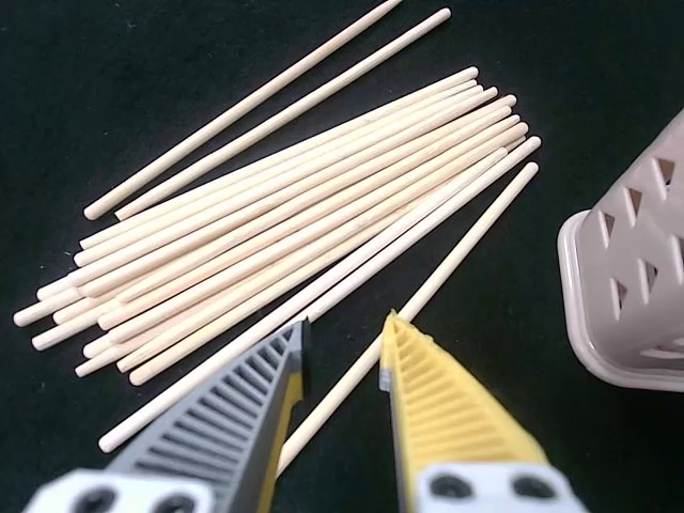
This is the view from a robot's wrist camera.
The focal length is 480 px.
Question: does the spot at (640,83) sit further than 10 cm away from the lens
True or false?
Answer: true

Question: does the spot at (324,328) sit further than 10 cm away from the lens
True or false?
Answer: true

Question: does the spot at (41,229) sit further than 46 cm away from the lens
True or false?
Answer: false

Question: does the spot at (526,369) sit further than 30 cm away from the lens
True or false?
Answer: false

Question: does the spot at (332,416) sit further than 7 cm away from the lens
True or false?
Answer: true

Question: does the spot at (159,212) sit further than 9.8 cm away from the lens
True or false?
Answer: true

